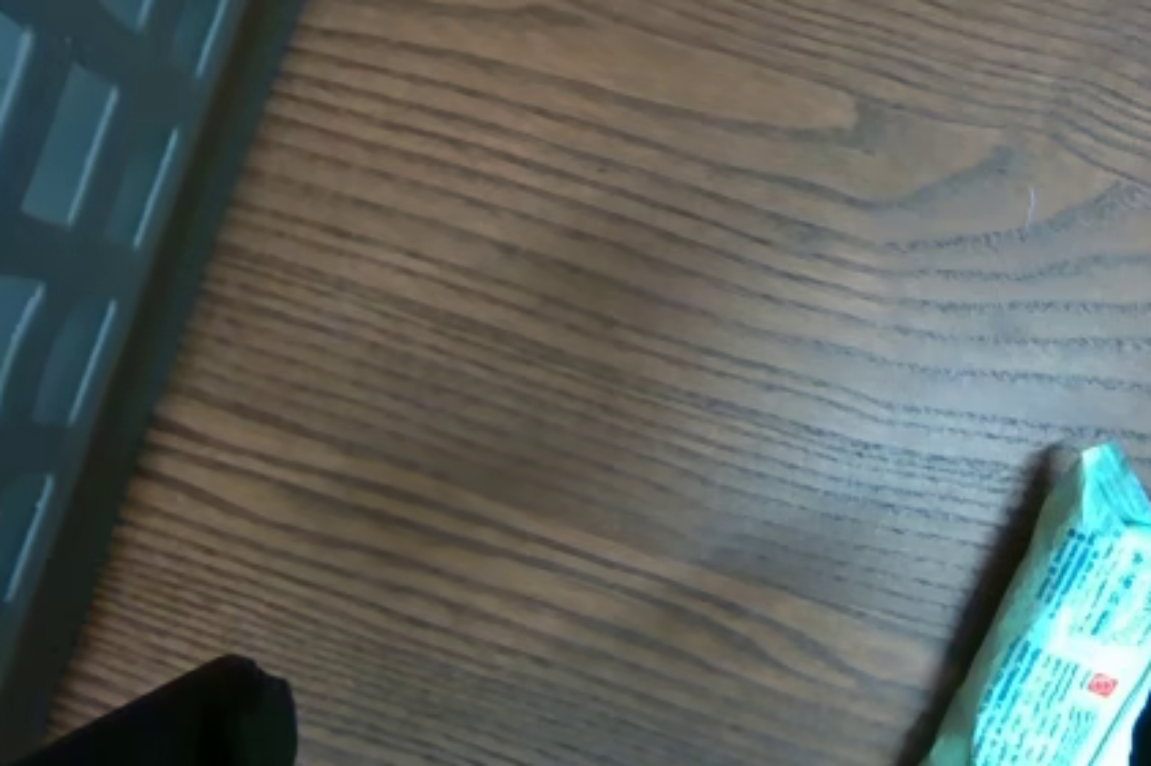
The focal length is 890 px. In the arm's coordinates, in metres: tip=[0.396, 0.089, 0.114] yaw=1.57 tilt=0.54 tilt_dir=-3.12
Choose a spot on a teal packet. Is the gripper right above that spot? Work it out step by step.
Teal packet: pixel (1141, 598)
Where the gripper would land: (706, 579)
Error right in the image ≈ 0.091 m
Error up in the image ≈ 0.000 m
Image right, in the arm's axes = (cos(yaw), sin(yaw)) = (cos(1.57), sin(1.57)) = (0.001, 1.000)
Image up, in the arm's axes = (-sin(yaw), cos(yaw)) = (-1.000, 0.001)
Move = error right × image right + error up × image up = 0.091 × (0.001, 1.000) + 0.000 × (-1.000, 0.001) = (0.000, 0.091) m
Goal = tip + move = (0.396, 0.089) + (0.000, 0.091) = (0.396, 0.180) m
Length of the move = √(0.000² + 0.091²) = 0.091 m
Lined up (within 0.02 m)? 0.091 ≥ 0.02, so no
